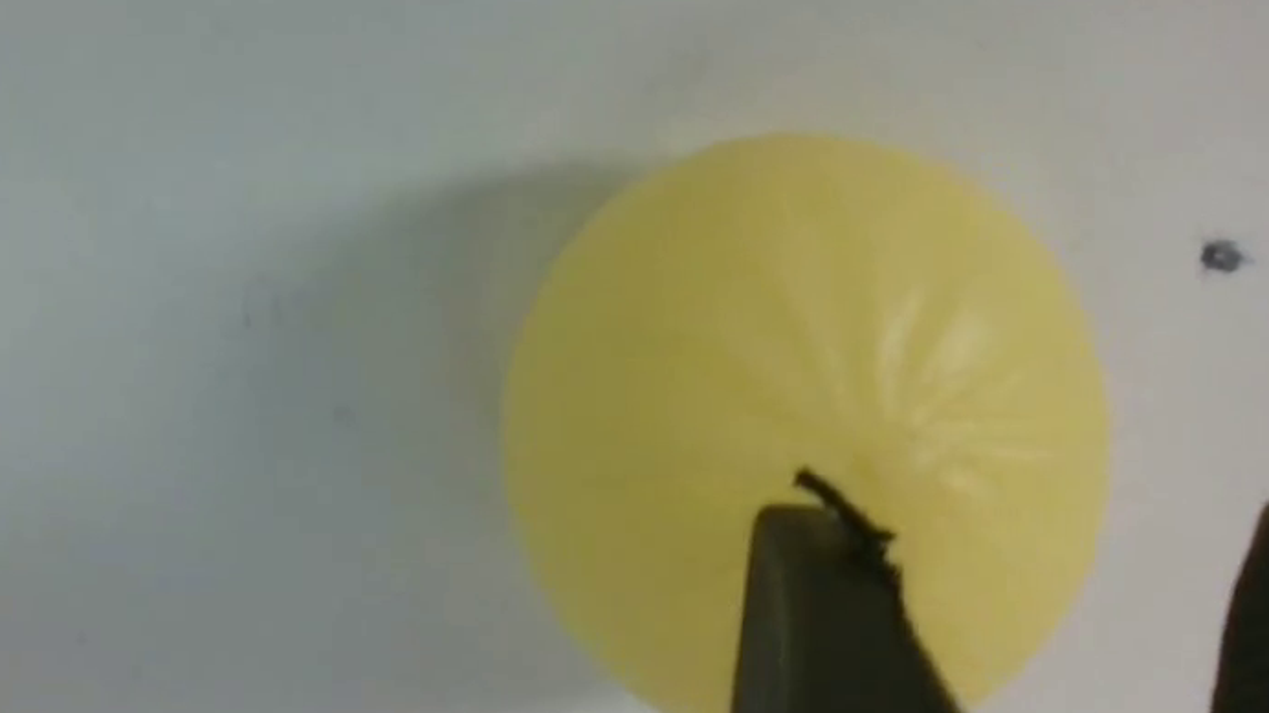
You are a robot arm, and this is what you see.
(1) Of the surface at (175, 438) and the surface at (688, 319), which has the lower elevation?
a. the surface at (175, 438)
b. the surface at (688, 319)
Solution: a. the surface at (175, 438)
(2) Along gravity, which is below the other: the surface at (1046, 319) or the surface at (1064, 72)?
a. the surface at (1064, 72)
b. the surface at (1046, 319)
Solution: a. the surface at (1064, 72)
